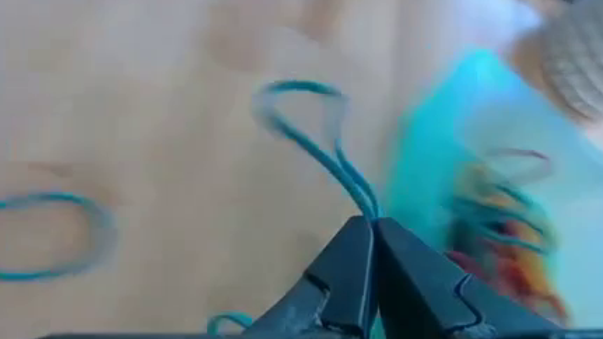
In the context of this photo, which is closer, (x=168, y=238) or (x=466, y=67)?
(x=168, y=238)

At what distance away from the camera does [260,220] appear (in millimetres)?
234

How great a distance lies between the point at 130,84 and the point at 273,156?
0.079 m

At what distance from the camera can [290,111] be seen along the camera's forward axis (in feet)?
0.883

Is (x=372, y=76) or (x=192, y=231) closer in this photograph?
(x=192, y=231)

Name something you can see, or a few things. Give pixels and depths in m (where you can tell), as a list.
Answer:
- bin (509, 181): 0.343 m
- thin blue-green rubber band (308, 111)

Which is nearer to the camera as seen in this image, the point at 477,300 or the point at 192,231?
the point at 477,300

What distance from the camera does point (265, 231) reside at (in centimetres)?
23.3

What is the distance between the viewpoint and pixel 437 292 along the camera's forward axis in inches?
2.72

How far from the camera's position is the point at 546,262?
331 mm

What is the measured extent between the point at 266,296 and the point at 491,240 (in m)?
0.147

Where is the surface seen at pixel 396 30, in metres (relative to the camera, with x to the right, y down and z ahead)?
(0.074, -0.108, 0.349)

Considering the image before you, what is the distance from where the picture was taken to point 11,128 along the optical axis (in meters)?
0.196

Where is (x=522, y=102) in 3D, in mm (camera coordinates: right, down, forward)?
(148, -44, 293)

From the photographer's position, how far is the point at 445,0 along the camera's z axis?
400 millimetres

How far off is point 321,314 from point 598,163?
1.084ft

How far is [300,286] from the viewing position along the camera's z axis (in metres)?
0.072

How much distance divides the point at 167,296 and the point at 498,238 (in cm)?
19.6
